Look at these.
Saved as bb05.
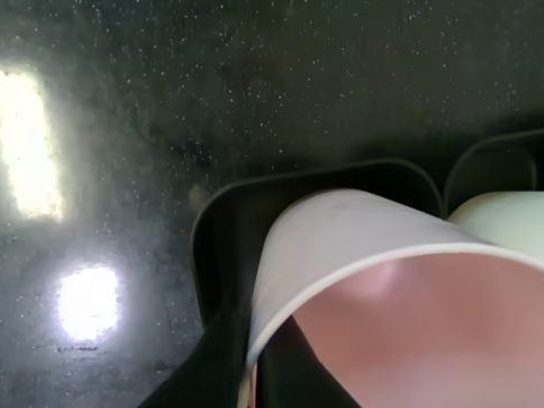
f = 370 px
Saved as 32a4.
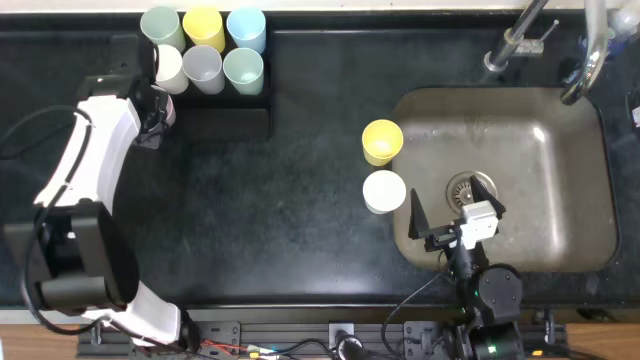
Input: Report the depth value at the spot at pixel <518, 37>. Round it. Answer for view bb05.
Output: about 18 centimeters
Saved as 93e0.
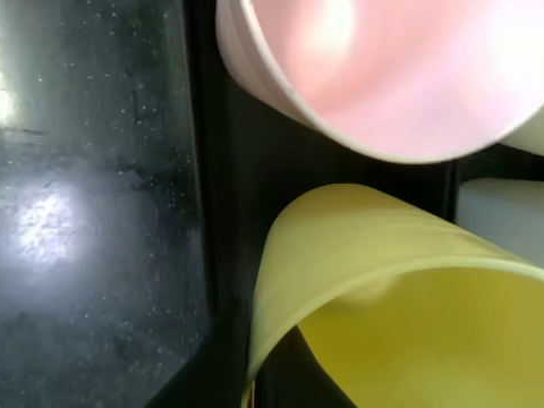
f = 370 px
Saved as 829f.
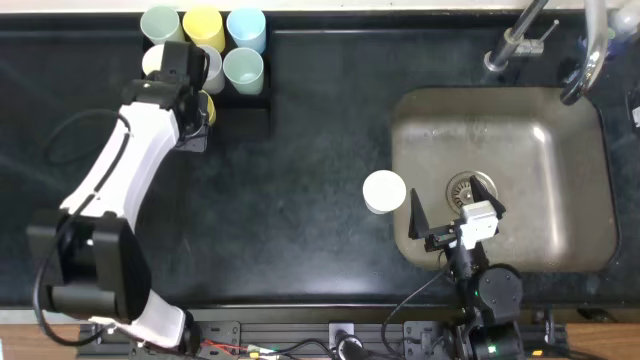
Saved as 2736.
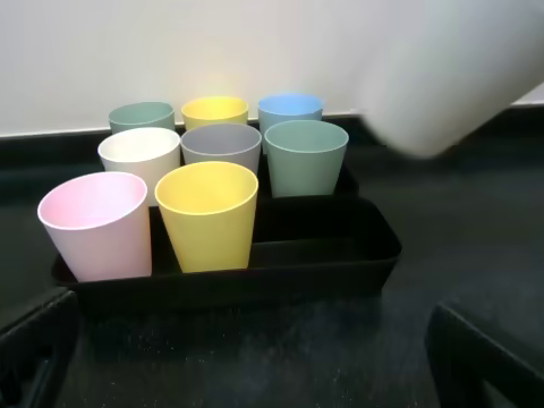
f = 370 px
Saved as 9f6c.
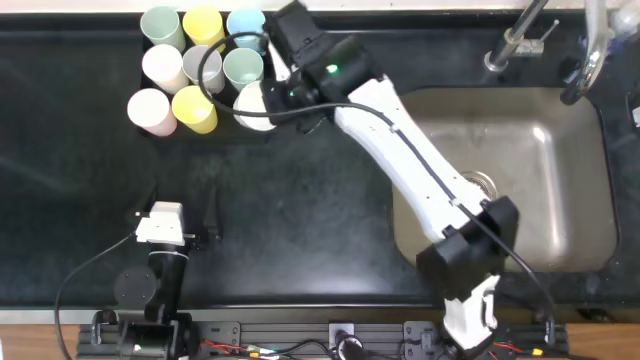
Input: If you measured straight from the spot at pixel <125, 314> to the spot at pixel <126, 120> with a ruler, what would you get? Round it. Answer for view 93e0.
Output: about 8 centimeters
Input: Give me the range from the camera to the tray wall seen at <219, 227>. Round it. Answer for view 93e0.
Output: about 16 centimeters
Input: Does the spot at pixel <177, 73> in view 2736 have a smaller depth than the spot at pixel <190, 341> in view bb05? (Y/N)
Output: N
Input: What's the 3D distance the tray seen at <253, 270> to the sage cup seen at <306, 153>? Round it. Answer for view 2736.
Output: about 12 centimeters
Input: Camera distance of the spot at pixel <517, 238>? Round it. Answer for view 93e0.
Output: about 13 centimeters
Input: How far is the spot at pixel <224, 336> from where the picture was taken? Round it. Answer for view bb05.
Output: about 8 centimeters
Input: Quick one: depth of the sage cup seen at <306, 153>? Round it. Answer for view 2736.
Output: about 32 centimeters
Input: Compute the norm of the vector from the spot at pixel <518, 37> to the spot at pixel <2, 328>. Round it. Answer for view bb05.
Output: about 27 centimeters
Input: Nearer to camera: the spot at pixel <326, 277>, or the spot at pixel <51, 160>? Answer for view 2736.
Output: the spot at pixel <326, 277>
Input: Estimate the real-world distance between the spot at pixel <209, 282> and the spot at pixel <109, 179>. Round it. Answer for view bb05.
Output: about 6 centimeters
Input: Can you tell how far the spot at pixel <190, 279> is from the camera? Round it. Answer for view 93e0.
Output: about 16 centimeters
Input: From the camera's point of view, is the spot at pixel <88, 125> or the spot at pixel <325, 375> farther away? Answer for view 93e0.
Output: the spot at pixel <88, 125>
